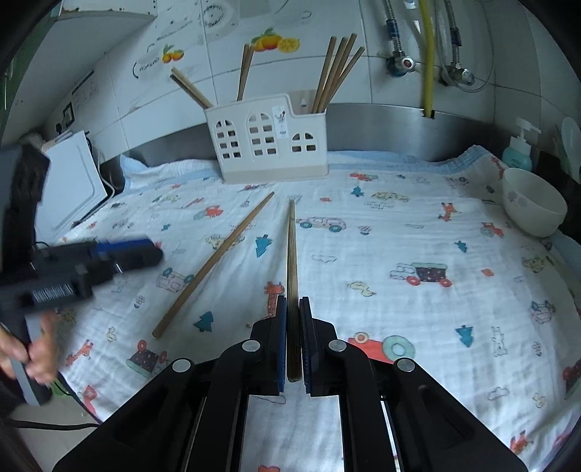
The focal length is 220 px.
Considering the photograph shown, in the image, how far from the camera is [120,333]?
15.7cm

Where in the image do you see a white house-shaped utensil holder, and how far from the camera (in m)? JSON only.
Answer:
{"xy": [269, 140], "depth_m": 0.317}

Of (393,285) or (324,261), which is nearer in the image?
(393,285)

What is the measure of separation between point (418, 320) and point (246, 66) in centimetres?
35.5

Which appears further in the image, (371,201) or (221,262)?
(371,201)

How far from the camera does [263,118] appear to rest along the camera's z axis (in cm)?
29.3

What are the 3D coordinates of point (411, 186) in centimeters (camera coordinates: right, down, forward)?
(18.7, -9.3, 29.6)

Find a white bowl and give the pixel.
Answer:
(534, 205)

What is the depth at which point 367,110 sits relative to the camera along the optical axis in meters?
0.361

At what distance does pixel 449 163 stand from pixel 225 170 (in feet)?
1.407

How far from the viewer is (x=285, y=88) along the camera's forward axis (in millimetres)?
378

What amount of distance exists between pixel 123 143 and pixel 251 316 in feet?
2.232

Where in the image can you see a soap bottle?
(517, 153)

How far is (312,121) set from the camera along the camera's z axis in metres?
0.291

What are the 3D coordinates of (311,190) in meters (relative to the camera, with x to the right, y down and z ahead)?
(0.032, -0.081, 0.315)

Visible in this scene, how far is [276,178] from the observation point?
35.8 centimetres

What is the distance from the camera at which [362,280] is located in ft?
0.584

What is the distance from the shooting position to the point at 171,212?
0.330m

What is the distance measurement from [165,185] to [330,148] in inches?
15.10

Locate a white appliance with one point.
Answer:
(73, 182)

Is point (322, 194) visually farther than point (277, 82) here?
No
